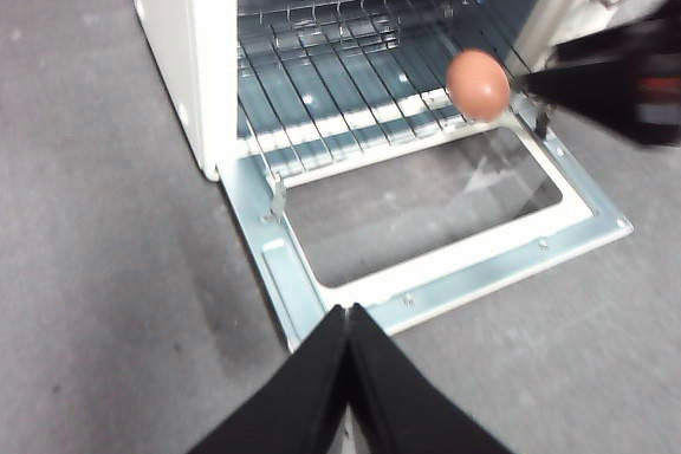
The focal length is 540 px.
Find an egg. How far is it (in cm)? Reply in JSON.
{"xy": [477, 80], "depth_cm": 38.1}
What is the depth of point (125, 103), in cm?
47.0
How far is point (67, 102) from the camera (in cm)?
46.0
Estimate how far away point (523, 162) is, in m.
0.514
